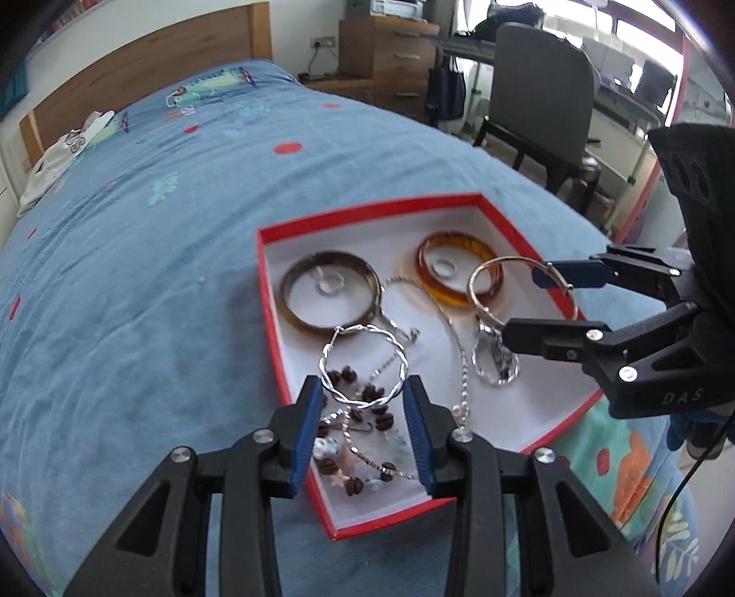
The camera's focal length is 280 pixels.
Input: What's the straight distance from the red box near (367,211) over to the spot at (469,323)? In m, please. Format: JSON
Output: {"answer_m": 0.117}
Input: What's the straight distance from the spot at (266,315) over to the spot at (281,126)? In m, please. Format: JSON
Output: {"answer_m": 0.466}
Input: What's the straight distance from the spot at (312,202) over to the spot at (286,412)? In m, please. Format: JSON
Output: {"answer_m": 0.237}
Input: What's the straight distance from the spot at (437,275) over to the spot at (200,259)? In m, please. Format: JSON
Output: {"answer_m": 0.209}
Input: Given 0.1 meters, is the red box near (367,211) nearer the camera than that? Format: JSON
Output: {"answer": false}
Input: Depth of the spot at (200,259) from the viewer? In m, please. Format: JSON
Output: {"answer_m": 0.223}
